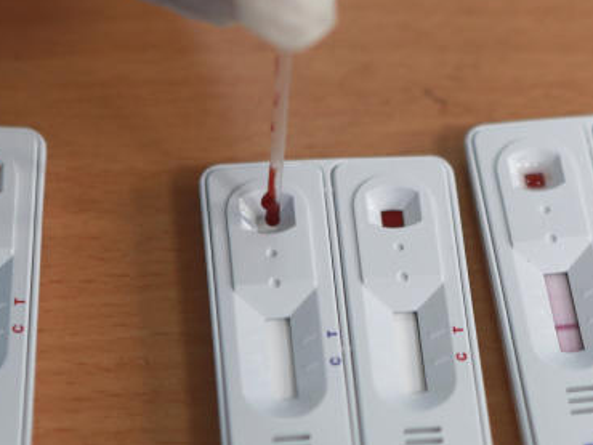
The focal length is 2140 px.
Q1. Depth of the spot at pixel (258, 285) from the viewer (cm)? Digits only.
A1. 34.8

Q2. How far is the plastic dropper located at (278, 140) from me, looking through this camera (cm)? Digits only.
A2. 34.8

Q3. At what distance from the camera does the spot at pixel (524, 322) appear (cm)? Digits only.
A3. 34.9

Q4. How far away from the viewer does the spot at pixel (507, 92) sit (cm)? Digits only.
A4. 38.3

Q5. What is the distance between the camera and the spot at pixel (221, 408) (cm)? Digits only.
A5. 33.7

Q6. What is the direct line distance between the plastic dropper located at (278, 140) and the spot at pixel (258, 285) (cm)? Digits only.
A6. 2.4

